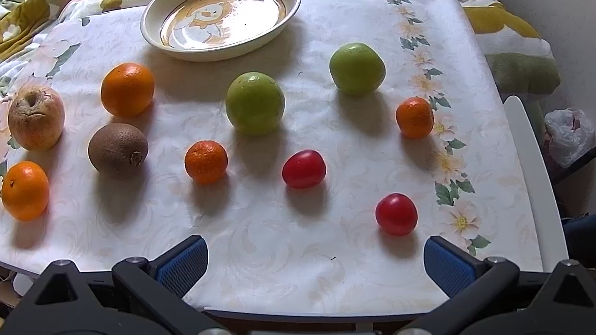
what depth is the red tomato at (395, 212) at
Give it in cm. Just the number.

24.1

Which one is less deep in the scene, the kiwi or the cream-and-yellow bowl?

kiwi

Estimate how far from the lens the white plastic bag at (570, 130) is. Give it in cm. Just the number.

63.5

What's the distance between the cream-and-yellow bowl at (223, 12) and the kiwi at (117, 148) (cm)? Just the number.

23.4

